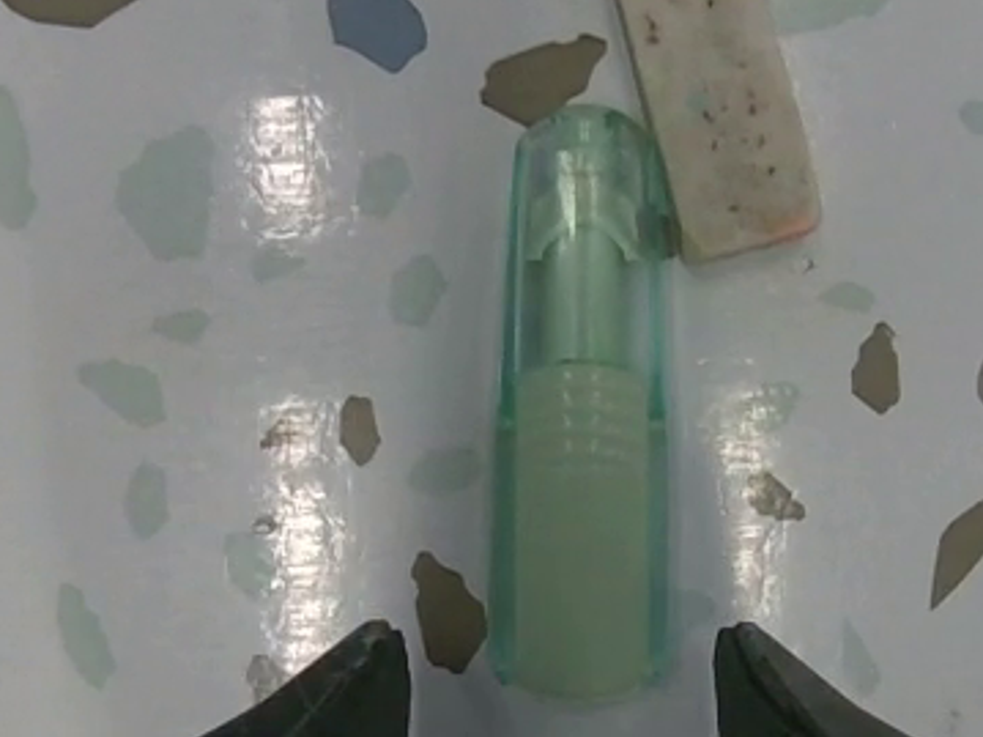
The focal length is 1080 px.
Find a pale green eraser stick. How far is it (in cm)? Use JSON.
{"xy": [579, 406], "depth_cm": 15.3}
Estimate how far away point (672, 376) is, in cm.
16.6
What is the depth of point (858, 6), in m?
0.16
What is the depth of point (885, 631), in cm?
17.0
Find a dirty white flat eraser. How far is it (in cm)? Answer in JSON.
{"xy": [707, 53], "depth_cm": 14.9}
